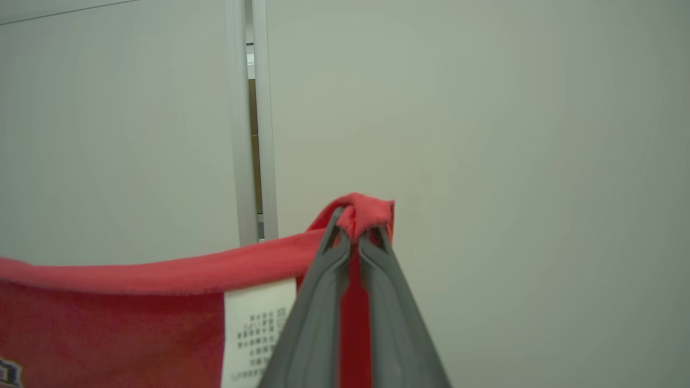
Input: Estimate the distance between the camera and point <532, 117>.
A. 389 millimeters B. 189 millimeters C. 271 millimeters D. 558 millimeters
Output: D
Input: Estimate the distance between the camera and point <61, 91>.
A. 573 millimeters B. 1477 millimeters C. 2371 millimeters D. 920 millimeters
Output: A
Input: Estimate the distance between the camera and point <361, 125>.
A. 3989 millimeters B. 1085 millimeters C. 2080 millimeters D. 566 millimeters
Output: D
Input: Estimate the distance between the camera and point <329, 153>.
A. 1122 millimeters B. 287 millimeters C. 568 millimeters D. 2218 millimeters
Output: C
Input: Estimate the distance between the camera and point <416, 210>.
A. 567 millimeters B. 353 millimeters
Output: A
